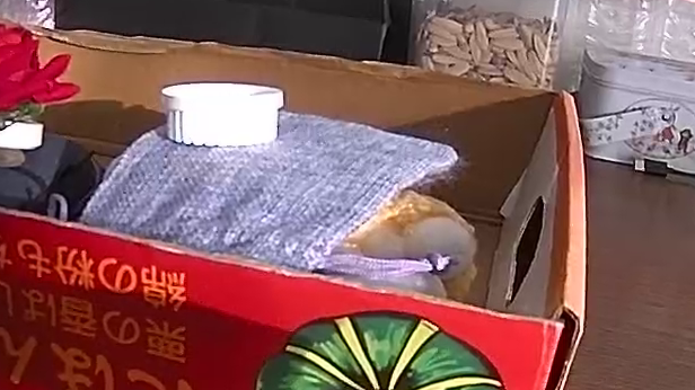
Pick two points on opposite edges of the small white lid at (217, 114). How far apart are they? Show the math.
Real size ≈ 3.7 cm
Edge pixels: (166, 114), (279, 114)
Size in the image = 279 − 166 = 113 px
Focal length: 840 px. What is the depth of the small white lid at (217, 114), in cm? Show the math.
Distance from the camera = focal length × real size ÷ size in the image = 840 × 3.7 ÷ 113 = 27.5 cm
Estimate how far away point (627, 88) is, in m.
0.493
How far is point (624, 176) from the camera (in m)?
0.489
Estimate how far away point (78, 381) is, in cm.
22.1
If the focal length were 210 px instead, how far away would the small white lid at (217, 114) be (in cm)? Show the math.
Distance from the camera = focal length × real size ÷ size in the image = 210 × 3.7 ÷ 113 = 6.9 cm
